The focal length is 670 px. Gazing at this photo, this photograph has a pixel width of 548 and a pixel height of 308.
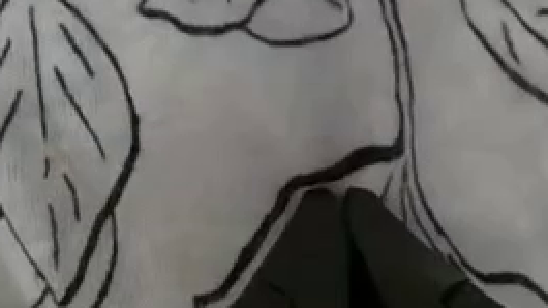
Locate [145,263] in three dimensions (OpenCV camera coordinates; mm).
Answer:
(-20, 17, 107)

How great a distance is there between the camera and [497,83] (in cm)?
10.8

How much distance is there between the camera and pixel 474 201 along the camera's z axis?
0.356 ft

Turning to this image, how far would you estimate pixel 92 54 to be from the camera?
105 millimetres

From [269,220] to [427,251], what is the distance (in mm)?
32

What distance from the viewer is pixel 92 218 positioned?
0.106m

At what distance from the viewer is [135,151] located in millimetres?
106

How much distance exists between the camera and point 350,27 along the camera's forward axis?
106 millimetres

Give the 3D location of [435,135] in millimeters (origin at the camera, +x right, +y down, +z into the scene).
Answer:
(26, -3, 108)

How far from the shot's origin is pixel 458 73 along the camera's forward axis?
107mm

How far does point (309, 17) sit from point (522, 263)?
0.053 metres

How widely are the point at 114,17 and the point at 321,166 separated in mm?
41

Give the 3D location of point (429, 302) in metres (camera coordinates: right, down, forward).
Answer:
(0.016, 0.015, 0.071)

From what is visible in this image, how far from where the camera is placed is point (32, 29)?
0.105 metres

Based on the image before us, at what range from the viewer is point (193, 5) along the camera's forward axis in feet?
0.345

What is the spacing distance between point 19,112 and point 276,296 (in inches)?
2.23
